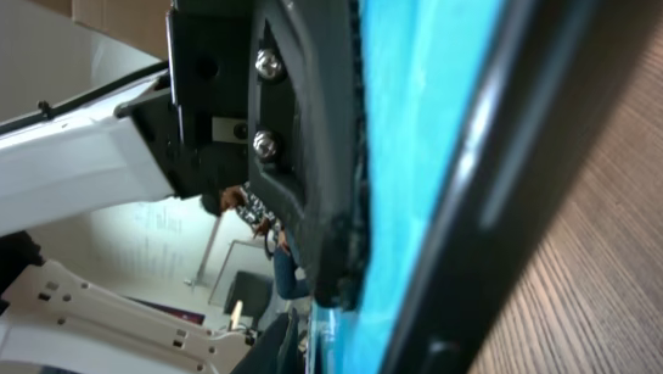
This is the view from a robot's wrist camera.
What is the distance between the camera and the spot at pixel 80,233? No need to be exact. Approx. 2.98 metres.
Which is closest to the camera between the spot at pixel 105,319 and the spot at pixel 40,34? The spot at pixel 105,319.
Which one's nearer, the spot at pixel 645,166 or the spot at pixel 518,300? The spot at pixel 645,166.
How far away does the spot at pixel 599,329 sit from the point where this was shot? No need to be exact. Approx. 0.22 metres.
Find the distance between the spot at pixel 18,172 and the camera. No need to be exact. Approx. 0.21 metres.
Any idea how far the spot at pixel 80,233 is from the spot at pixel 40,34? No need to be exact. Approx. 1.51 metres.
